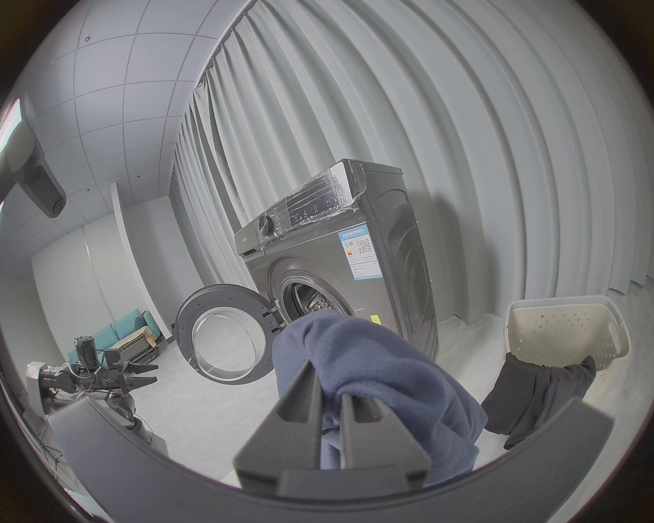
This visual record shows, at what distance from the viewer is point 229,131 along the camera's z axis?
120.3cm

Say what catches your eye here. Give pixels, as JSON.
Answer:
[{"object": "cloth", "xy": [380, 370]}, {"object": "dark garment", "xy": [538, 399]}]

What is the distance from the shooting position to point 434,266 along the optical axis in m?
0.81

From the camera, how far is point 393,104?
0.63 m

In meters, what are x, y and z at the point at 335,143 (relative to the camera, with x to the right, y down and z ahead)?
(0.039, -0.623, 0.838)

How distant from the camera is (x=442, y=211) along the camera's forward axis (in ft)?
2.31

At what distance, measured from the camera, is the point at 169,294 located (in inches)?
127.44

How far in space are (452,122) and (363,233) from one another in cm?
74.9

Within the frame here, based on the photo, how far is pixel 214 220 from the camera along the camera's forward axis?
67.34 inches

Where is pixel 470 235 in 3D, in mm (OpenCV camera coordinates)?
(626, -109, 645)

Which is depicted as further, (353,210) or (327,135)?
(327,135)

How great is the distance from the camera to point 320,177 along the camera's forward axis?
340mm

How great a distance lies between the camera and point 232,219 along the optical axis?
149.9cm

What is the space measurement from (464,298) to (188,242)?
4614 millimetres

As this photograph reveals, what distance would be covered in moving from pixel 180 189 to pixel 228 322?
2.76 meters

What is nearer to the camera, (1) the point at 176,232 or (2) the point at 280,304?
(2) the point at 280,304

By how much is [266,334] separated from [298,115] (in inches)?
46.13

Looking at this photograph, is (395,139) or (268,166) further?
(268,166)
